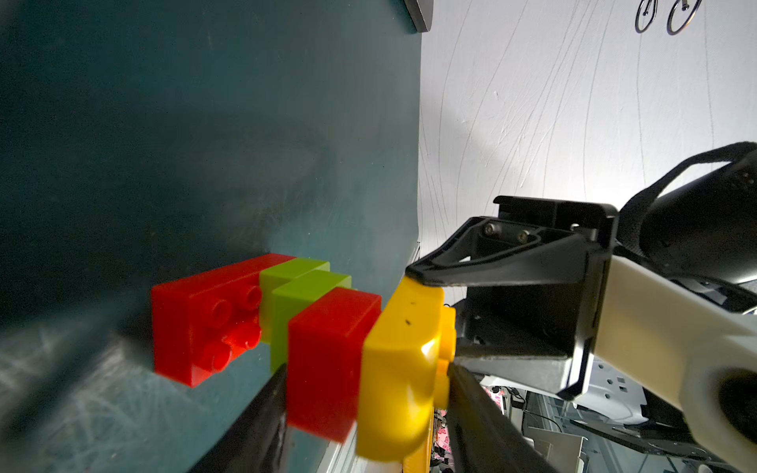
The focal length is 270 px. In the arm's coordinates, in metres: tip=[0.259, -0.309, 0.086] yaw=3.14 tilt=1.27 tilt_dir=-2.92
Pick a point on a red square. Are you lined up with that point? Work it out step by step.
Red square: pixel (327, 352)
Going straight down, the gripper lands at: (262, 350)
Error right in the image ≈ -0.022 m (measured parallel to the ground, though from here the point appears right of the landing spot)
Error up in the image ≈ 0.024 m
Image right, in the arm's axes = (cos(yaw), sin(yaw)) = (cos(3.14), sin(3.14)) = (-1.000, 0.002)
Image up, in the arm's axes = (-sin(yaw), cos(yaw)) = (-0.002, -1.000)
Move = error right × image right + error up × image up = -0.022 × (-1.000, 0.002) + 0.024 × (-0.002, -1.000) = (0.022, -0.024) m
Target = tip + move = (0.259, -0.309) + (0.022, -0.024) = (0.281, -0.333) m
Distance to move = √(0.022² + (-0.024)²) = 0.033 m
Lined up (within 0.02 m)? 0.033 ≥ 0.02, so no
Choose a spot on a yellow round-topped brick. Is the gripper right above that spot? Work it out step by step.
Yellow round-topped brick: pixel (402, 368)
Going straight down, the gripper lands at: (262, 350)
Error right in the image ≈ -0.018 m (measured parallel to the ground, though from here the point appears right of the landing spot)
Error up in the image ≈ 0.021 m (measured parallel to the ground, though from here the point appears below the landing spot)
Image right, in the arm's axes = (cos(yaw), sin(yaw)) = (cos(3.14), sin(3.14)) = (-1.000, 0.002)
Image up, in the arm's axes = (-sin(yaw), cos(yaw)) = (-0.002, -1.000)
Move = error right × image right + error up × image up = -0.018 × (-1.000, 0.002) + 0.021 × (-0.002, -1.000) = (0.018, -0.021) m
Target = tip + move = (0.259, -0.309) + (0.018, -0.021) = (0.277, -0.330) m
Distance to move = √(0.018² + (-0.021)²) = 0.028 m
Lined up (within 0.02 m)? 0.028 ≥ 0.02, so no
